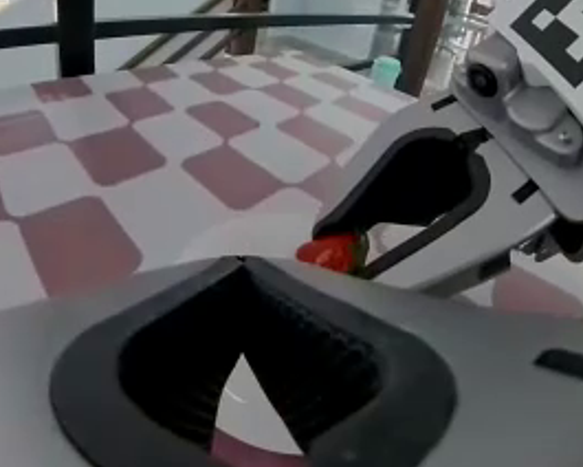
Where in the image do you see a strawberry, and how far from the camera (in inches)? If something is missing from the image, reply 'none'.
[328, 252], 6.8 in

Looking at this photo, would you say point [441, 5] is nearer to the camera than point [375, 3]?
yes

What's the z-distance of point [256, 239] from the camera? Answer in a sentence.
Point [256, 239] lies at roughly 9.5 in from the camera.

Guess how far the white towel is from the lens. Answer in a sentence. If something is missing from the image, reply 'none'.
none

